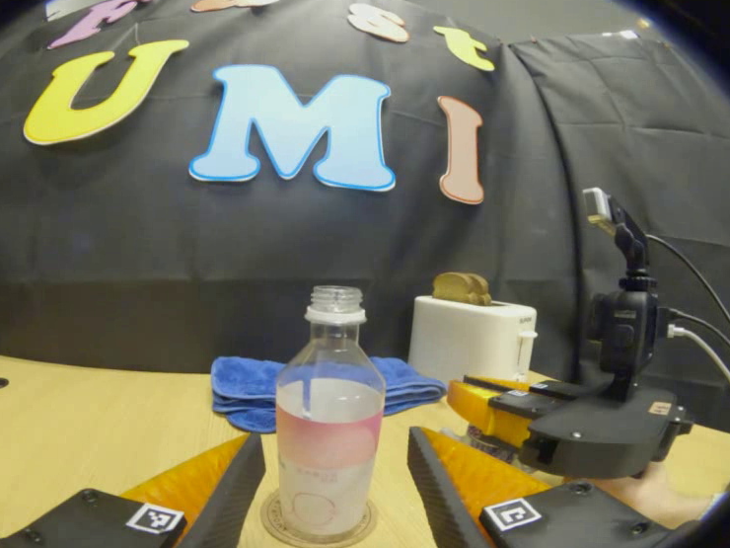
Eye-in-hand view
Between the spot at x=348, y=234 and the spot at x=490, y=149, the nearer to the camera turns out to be the spot at x=348, y=234.
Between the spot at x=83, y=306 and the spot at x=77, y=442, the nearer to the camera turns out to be the spot at x=77, y=442.
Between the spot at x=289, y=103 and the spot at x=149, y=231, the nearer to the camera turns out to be the spot at x=149, y=231.
